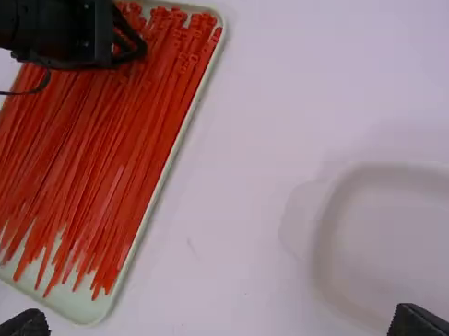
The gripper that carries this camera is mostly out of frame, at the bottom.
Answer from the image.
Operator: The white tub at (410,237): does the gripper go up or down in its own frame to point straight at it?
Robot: Down.
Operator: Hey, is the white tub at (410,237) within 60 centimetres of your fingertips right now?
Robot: Yes.
